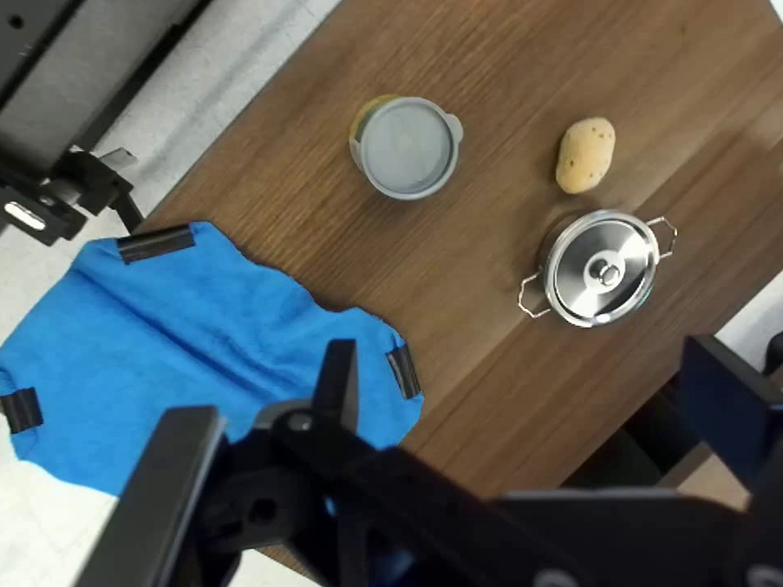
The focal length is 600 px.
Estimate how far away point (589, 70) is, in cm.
45.3
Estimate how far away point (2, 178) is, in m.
0.317
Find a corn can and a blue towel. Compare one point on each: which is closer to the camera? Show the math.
Corn can: at (408, 152), depth ≈ 39.6 cm
Blue towel: at (144, 375), depth ≈ 46.0 cm
Comparison: 39.6 < 46.0
Closer to the camera: corn can
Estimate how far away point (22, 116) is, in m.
0.328
